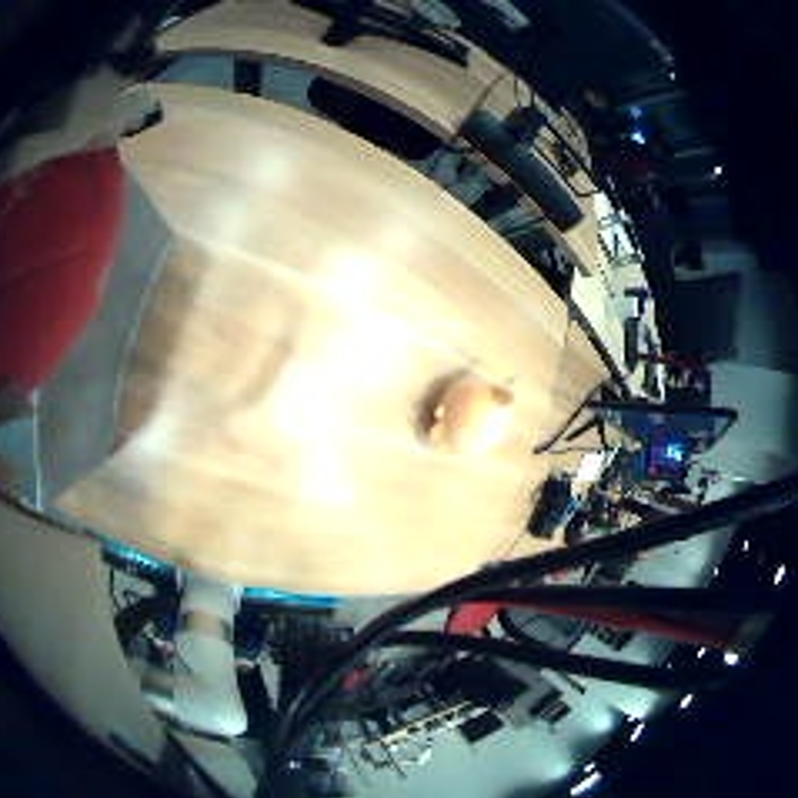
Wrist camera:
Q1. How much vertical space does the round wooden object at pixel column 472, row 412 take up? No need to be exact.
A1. 4 inches

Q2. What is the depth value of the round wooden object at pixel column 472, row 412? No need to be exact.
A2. 13 inches

